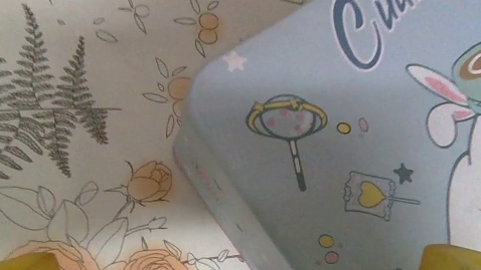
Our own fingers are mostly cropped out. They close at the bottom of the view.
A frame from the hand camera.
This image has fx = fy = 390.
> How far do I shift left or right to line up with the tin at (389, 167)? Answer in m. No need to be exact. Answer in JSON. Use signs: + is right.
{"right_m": 0.04}
